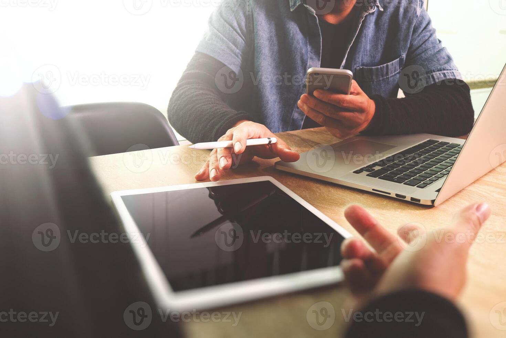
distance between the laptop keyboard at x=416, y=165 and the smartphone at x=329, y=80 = 0.204 meters
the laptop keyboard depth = 0.655 meters
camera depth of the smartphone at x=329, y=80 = 0.736 meters
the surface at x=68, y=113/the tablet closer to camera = The tablet
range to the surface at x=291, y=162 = 0.688 meters
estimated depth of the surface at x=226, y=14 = 1.087 meters
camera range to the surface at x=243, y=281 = 0.389 meters
